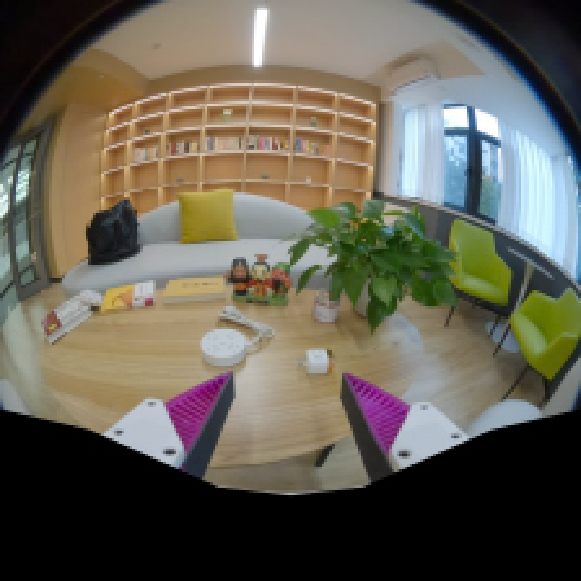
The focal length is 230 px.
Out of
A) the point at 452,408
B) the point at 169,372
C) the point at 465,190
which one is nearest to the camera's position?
the point at 169,372

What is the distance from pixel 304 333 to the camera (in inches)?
22.50

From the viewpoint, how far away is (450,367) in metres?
1.05

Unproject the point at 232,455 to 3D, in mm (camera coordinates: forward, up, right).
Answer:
(268, -252, -90)

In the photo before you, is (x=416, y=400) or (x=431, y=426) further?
(x=416, y=400)

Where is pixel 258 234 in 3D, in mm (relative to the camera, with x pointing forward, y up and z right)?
(1577, 392, -233)

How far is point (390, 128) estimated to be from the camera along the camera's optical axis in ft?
7.76

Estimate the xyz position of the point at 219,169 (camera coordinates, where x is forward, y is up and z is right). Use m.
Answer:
(2.543, 1.551, -0.928)

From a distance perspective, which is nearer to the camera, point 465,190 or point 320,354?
point 320,354

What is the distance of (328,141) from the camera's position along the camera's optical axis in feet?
8.58

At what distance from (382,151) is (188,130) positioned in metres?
2.69

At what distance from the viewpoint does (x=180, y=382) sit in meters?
0.38

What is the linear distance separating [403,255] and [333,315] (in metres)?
0.25

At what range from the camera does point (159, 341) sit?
1.577 ft

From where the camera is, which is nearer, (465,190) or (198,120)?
(465,190)

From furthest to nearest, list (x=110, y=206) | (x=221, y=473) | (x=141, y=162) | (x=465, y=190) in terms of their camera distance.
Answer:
(x=110, y=206) > (x=141, y=162) > (x=465, y=190) > (x=221, y=473)

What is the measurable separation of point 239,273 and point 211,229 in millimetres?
910

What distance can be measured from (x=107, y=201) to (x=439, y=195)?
14.820 ft

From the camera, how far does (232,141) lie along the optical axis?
7.821ft

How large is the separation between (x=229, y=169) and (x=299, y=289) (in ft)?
8.56

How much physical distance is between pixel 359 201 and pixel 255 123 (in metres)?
1.82

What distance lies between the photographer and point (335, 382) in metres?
0.43

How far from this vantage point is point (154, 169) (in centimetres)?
234.3
